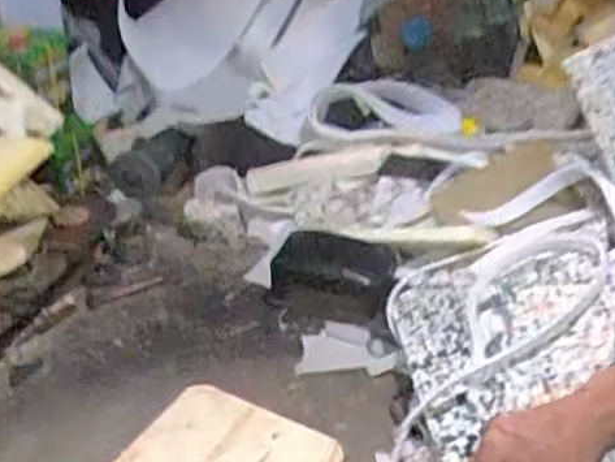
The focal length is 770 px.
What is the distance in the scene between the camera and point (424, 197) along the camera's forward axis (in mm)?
2482

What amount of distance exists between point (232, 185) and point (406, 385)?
3.574 ft

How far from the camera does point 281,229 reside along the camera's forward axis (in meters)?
2.609

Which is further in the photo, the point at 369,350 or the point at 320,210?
the point at 320,210

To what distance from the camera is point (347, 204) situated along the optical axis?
2.678 metres

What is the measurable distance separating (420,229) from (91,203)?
1038mm

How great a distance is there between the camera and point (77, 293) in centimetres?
220.2

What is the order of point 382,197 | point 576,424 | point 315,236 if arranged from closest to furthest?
point 576,424, point 315,236, point 382,197

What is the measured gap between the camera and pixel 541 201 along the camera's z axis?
7.363ft

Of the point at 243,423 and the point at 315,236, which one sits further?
the point at 315,236

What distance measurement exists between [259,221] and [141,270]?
0.449 meters

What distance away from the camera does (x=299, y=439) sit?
69.54 inches

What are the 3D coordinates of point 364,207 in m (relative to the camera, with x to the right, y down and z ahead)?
(0.191, -0.078, 2.612)

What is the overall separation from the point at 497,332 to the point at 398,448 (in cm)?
39.3

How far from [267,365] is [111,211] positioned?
32.73 inches

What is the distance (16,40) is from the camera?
7.144 ft

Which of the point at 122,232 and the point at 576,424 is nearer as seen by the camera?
the point at 576,424

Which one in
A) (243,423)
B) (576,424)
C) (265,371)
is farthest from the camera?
(265,371)

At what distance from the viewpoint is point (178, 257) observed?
2452mm

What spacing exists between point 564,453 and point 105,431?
1.587 m

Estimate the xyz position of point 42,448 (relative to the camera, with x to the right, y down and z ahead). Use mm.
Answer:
(-652, 533, 1820)

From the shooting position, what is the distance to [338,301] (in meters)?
2.170

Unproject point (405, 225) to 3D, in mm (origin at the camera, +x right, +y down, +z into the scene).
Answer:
(292, -14, 2342)
